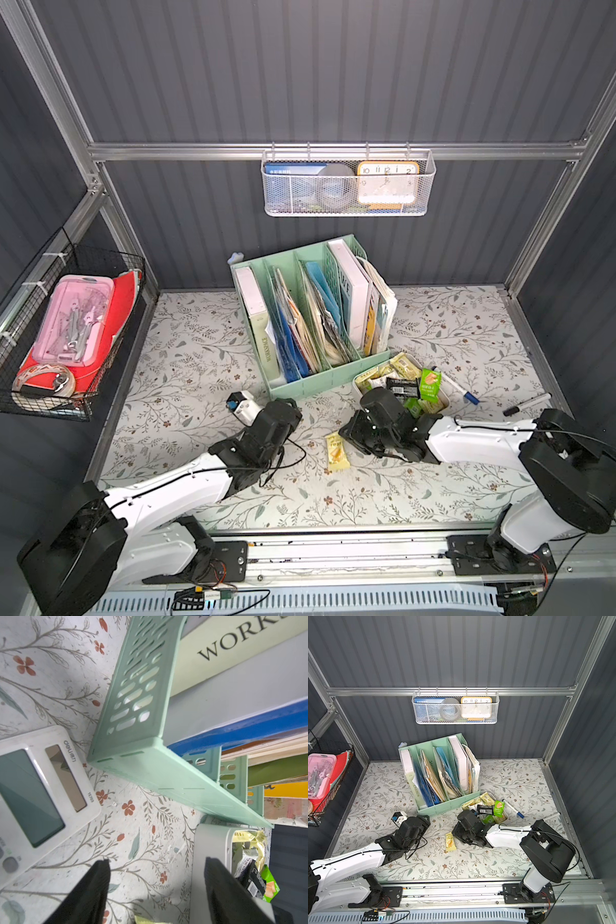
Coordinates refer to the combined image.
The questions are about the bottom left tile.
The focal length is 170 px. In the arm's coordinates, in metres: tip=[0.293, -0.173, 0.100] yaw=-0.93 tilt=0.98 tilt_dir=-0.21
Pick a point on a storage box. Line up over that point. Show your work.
Storage box: pixel (210, 845)
Spot straight below the gripper: (81, 839)
Gap right in the image ≈ 0.183 m
Gap up in the image ≈ -0.038 m
Image right, in the arm's axes = (cos(yaw), sin(yaw)) = (cos(-0.93), sin(-0.93)) = (0.598, -0.802)
Image up, in the arm's axes = (-sin(yaw), cos(yaw)) = (0.802, 0.598)
Move = gap right * image right + gap up * image up = 0.183 * (0.598, -0.802) + (-0.038) * (0.802, 0.598) = (0.079, -0.169) m
New position = tip + move = (0.293, -0.173) + (0.079, -0.169) = (0.372, -0.342) m
Length of the move = sqrt(0.079^2 + (-0.169)^2) = 0.187 m
Lined up to begin with (within 0.02 m)? 0.187 >= 0.02, so no
